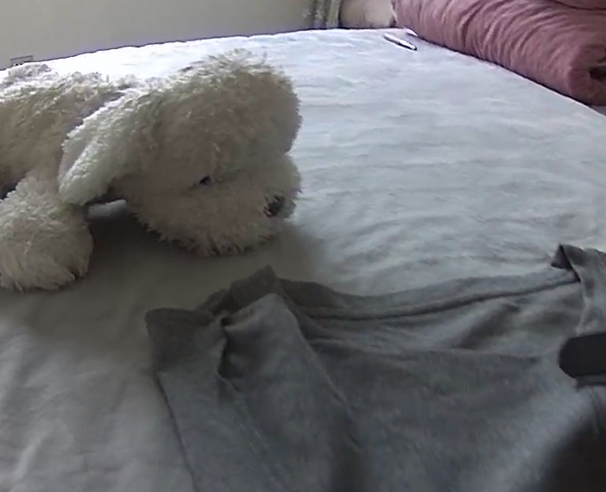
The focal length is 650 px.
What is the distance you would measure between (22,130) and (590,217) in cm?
41.1

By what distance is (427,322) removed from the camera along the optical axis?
0.31m

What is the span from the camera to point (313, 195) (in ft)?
1.56

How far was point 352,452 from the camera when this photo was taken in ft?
0.73

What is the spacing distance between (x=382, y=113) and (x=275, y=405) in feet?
1.71

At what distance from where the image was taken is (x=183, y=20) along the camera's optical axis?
7.227 ft

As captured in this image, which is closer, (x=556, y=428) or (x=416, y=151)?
(x=556, y=428)

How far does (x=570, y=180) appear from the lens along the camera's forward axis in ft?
1.71

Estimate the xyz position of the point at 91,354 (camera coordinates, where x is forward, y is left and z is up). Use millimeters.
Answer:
(296, 102, -48)

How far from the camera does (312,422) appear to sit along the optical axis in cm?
22.9

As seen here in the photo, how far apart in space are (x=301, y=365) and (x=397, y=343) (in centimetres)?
6.6

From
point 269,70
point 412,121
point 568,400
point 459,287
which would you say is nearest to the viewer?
point 568,400

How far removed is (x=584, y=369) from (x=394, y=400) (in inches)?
3.02

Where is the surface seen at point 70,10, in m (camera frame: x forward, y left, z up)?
(2.093, 0.832, 0.859)

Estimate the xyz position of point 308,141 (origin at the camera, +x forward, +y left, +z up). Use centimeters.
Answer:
(60.7, -0.4, 9.9)

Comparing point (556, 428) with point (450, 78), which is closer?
point (556, 428)

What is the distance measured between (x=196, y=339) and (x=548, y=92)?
733 millimetres

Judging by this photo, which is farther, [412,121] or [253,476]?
[412,121]

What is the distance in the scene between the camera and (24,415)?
25.7cm

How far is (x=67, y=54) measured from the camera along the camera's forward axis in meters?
2.15

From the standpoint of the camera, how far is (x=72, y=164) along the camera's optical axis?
1.214 ft

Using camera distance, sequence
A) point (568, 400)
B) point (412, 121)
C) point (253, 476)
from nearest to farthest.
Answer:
point (253, 476) → point (568, 400) → point (412, 121)

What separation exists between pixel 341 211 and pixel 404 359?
19.3 cm
